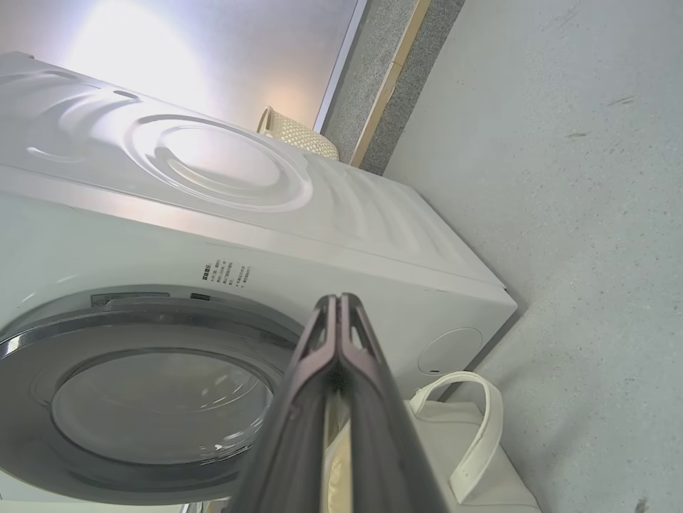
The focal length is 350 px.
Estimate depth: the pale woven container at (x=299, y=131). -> 105.6 centimetres
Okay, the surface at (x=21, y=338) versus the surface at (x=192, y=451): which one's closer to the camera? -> the surface at (x=21, y=338)
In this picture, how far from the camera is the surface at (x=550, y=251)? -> 55.9 centimetres
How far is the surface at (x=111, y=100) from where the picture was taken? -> 51.6 centimetres
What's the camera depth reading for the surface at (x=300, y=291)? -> 43.9 centimetres
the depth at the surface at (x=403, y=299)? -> 48.8 centimetres
